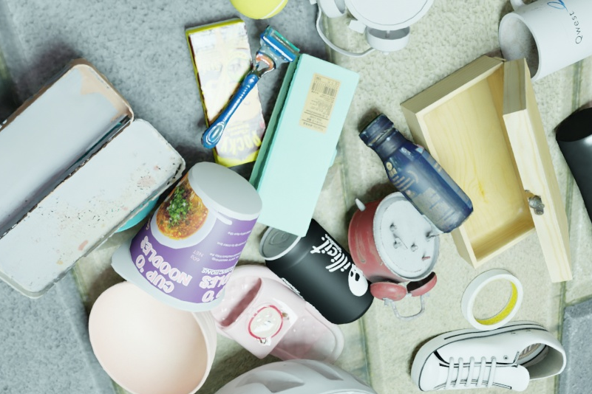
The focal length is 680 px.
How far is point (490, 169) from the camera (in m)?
0.765
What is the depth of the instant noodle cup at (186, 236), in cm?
71.0
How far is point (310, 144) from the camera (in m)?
0.694
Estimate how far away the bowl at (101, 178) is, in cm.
70.4
